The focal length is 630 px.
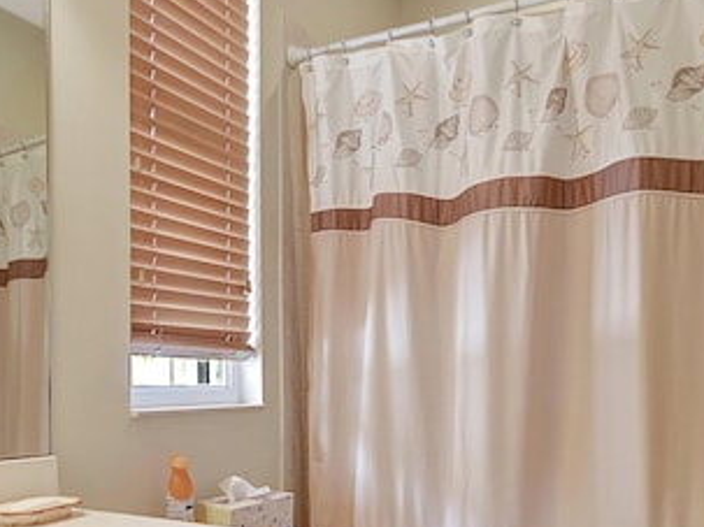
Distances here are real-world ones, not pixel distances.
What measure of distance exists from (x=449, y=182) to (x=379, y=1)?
1133mm

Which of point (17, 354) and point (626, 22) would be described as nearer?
point (17, 354)

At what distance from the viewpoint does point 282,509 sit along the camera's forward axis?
155 cm

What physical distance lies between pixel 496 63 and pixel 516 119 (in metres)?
0.17

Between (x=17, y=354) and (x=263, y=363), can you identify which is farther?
(x=263, y=363)

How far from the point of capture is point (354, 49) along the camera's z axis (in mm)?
2008

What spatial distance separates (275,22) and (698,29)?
3.86 feet

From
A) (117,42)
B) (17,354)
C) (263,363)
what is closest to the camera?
(17,354)

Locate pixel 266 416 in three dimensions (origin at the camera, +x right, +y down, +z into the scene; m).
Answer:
(-0.25, 0.46, 1.83)

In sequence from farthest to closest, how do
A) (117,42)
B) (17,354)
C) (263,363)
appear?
(263,363) → (117,42) → (17,354)

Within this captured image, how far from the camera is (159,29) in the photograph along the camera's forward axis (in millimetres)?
1676

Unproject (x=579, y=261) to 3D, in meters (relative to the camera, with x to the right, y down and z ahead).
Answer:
(0.59, 0.00, 1.59)

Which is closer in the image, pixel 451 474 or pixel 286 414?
pixel 451 474

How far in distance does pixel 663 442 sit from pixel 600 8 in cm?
108

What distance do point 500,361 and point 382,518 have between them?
57 centimetres

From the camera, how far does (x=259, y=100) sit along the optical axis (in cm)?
196

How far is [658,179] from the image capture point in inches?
58.9

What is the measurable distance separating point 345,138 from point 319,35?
470 millimetres

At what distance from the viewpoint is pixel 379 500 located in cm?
172

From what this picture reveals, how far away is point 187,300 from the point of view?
1.65 metres

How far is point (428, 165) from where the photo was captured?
6.06 ft

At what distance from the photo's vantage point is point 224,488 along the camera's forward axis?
155 centimetres

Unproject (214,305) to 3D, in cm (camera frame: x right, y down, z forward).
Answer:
(-36, 12, 173)
